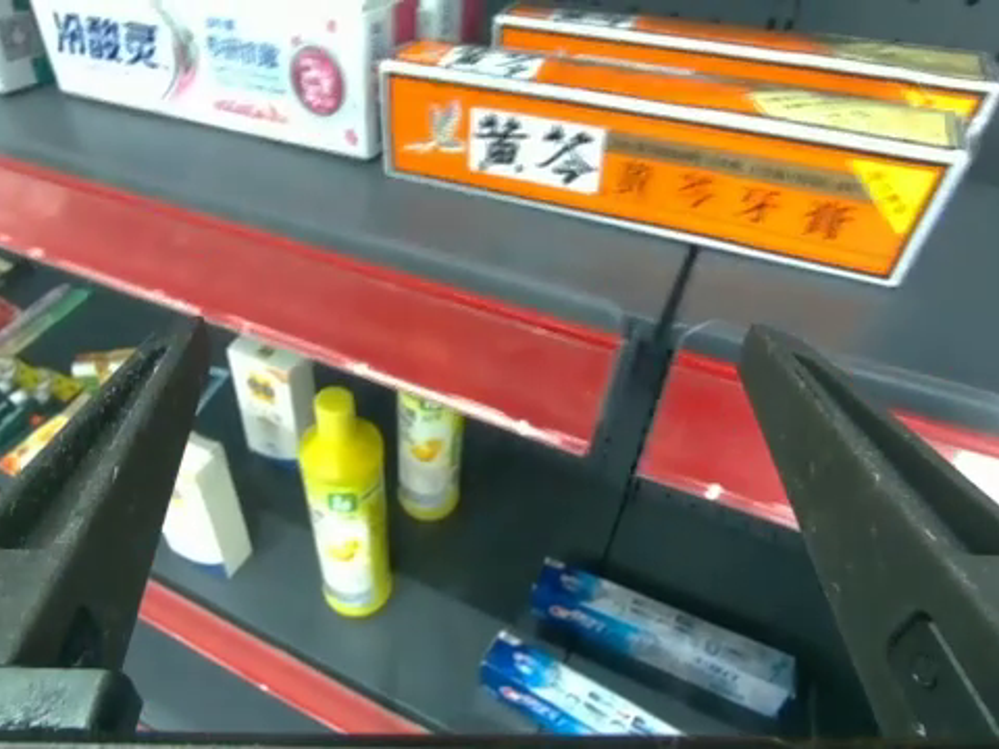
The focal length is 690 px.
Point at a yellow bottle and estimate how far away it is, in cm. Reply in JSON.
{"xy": [340, 444], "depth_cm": 45.9}
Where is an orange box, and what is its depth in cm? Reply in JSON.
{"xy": [923, 75], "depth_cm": 24.7}
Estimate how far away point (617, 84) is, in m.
0.236
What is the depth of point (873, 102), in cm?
22.2
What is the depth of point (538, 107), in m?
0.243
